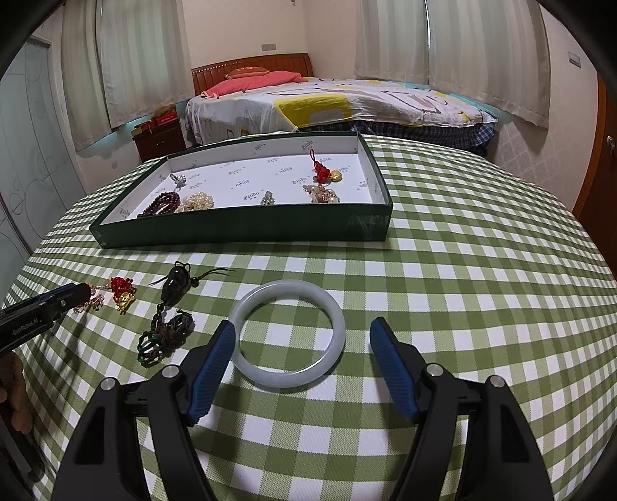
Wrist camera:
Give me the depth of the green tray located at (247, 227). 18.4 cm.
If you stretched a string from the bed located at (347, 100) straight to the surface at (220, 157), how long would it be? 41.6 cm.
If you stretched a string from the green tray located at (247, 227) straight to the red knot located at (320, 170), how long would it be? 13.1 cm.
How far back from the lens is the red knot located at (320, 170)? 26.2 cm.
